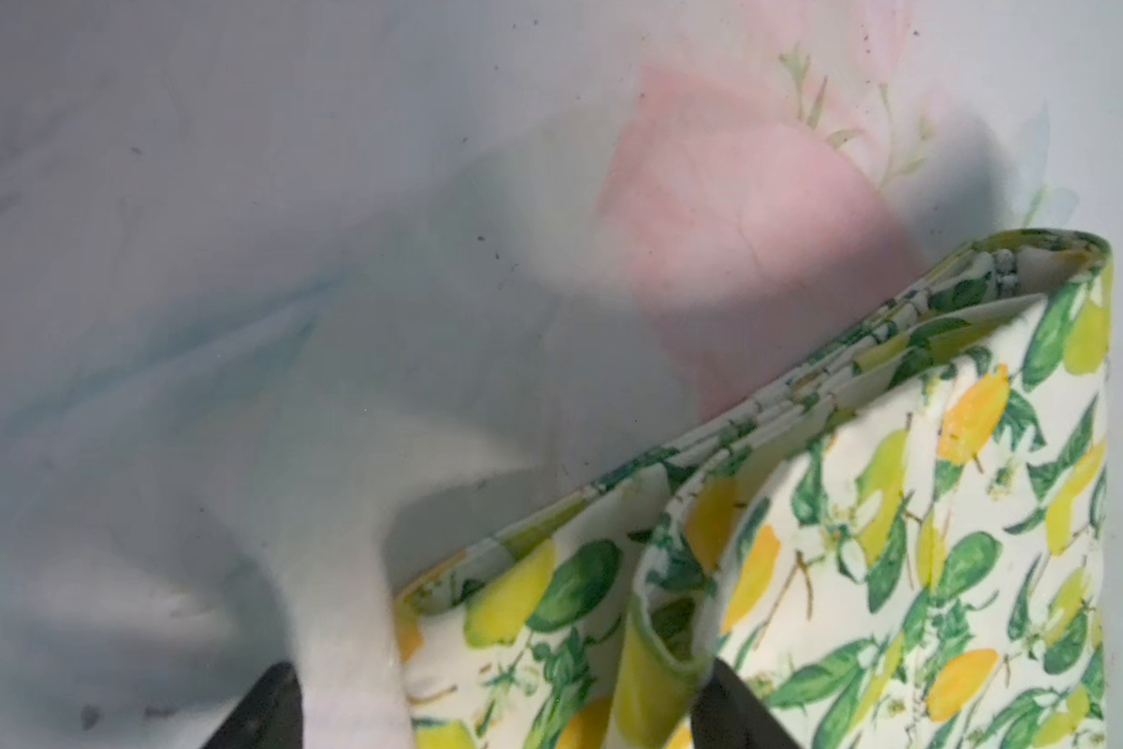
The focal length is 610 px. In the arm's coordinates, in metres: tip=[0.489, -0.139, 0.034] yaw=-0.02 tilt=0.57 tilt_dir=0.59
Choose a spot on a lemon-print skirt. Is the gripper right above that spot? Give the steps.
Lemon-print skirt: pixel (856, 540)
Where the gripper would land: (466, 646)
Gap right in the picture: about 0.074 m
Gap up in the picture: about 0.008 m
Picture right, in the arm's axes = (cos(yaw), sin(yaw)) = (cos(-0.02), sin(-0.02)) = (1.000, -0.020)
Picture up, in the arm's axes = (-sin(yaw), cos(yaw)) = (0.020, 1.000)
Move = gap right * picture right + gap up * picture up = 0.074 * (1.000, -0.020) + 0.008 * (0.020, 1.000) = (0.074, 0.007) m
New position = tip + move = (0.489, -0.139) + (0.074, 0.007) = (0.563, -0.132) m
Distance to move = sqrt(0.074^2 + 0.007^2) = 0.074 m
Lined up (within 0.02 m)? 0.074 >= 0.02, so no
